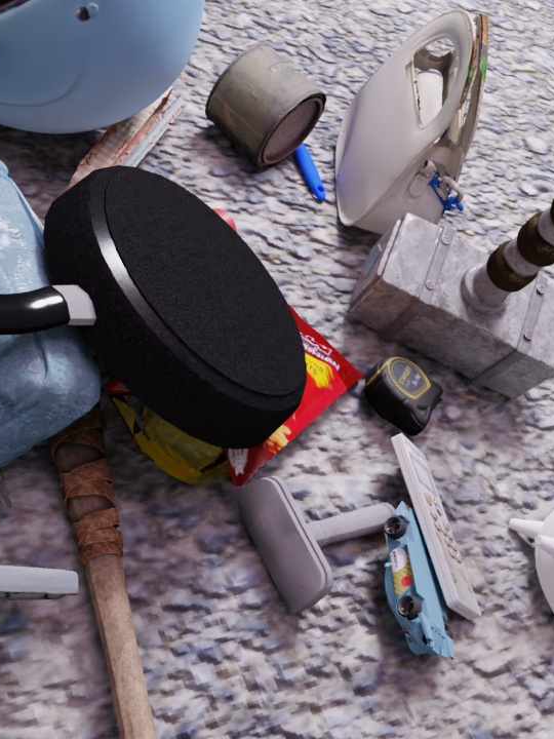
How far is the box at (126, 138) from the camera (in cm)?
80.5
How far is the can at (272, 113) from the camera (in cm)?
87.9
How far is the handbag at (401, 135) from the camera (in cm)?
87.2
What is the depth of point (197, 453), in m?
0.673
